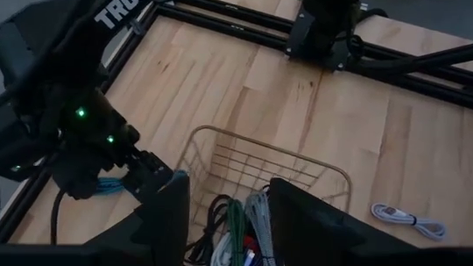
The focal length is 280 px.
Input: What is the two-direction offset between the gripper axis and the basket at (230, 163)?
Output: Right: 1.1 inches; down: 5.9 inches.
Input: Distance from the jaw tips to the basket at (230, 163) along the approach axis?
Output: 14.4 inches.
